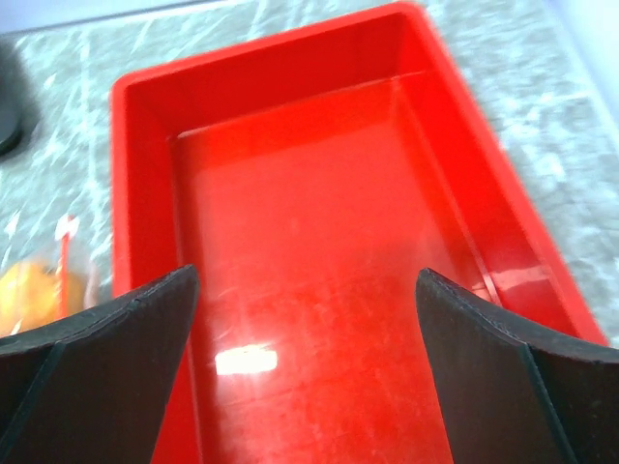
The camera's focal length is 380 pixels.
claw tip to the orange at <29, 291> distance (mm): 226
